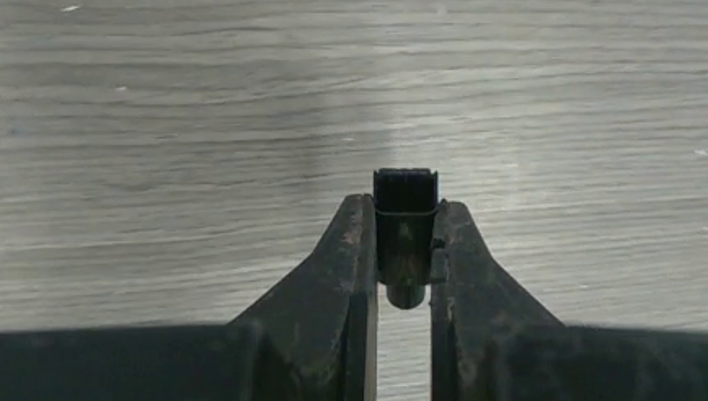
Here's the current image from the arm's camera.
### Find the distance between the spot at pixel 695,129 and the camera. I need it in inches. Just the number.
8.3

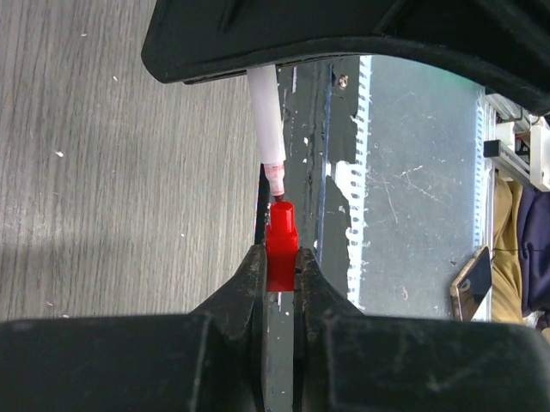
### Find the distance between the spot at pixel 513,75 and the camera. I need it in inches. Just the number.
2.7

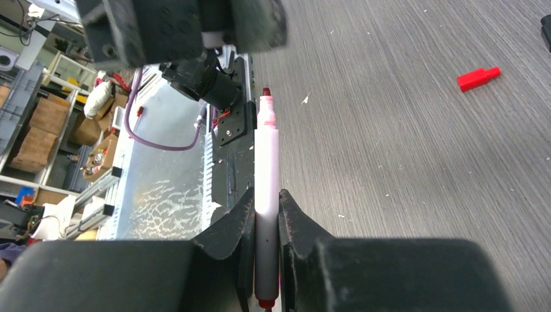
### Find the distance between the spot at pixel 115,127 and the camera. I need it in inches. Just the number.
115.3

